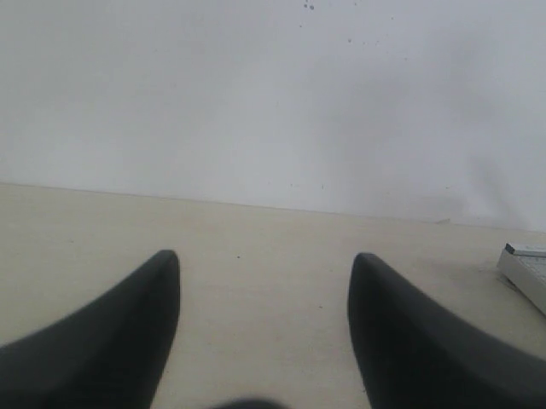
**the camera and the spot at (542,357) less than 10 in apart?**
no

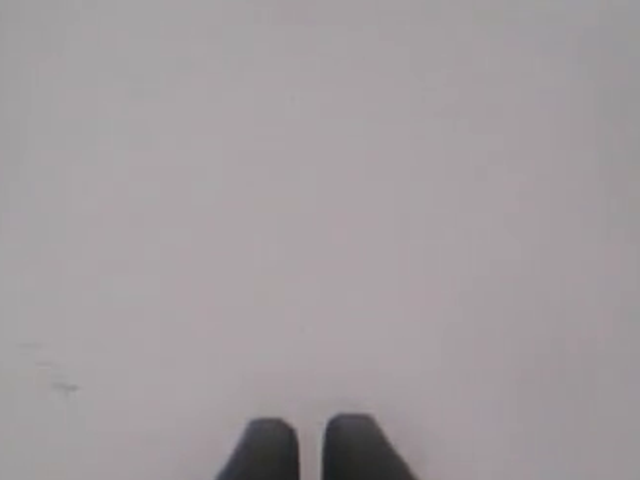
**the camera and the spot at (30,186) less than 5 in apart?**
no

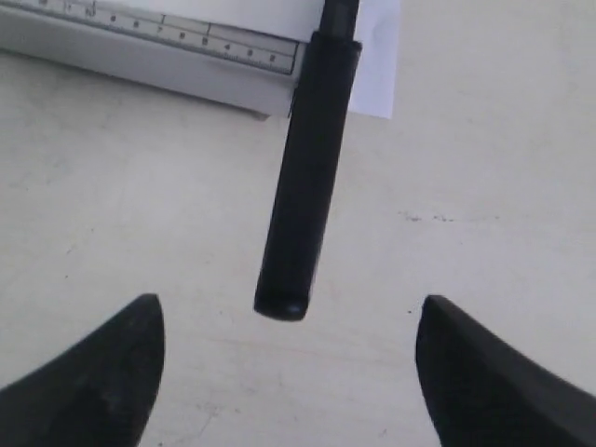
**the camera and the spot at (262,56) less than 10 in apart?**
yes

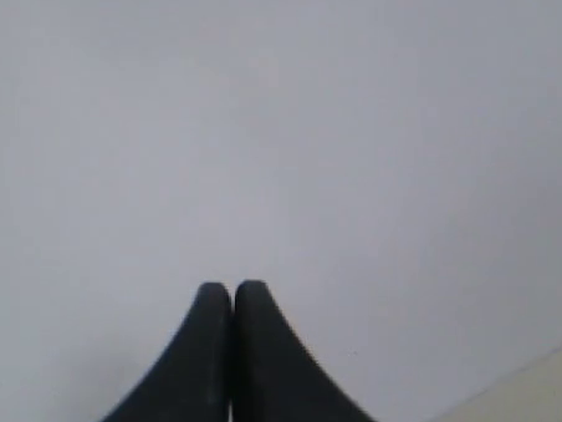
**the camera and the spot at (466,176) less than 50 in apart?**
yes

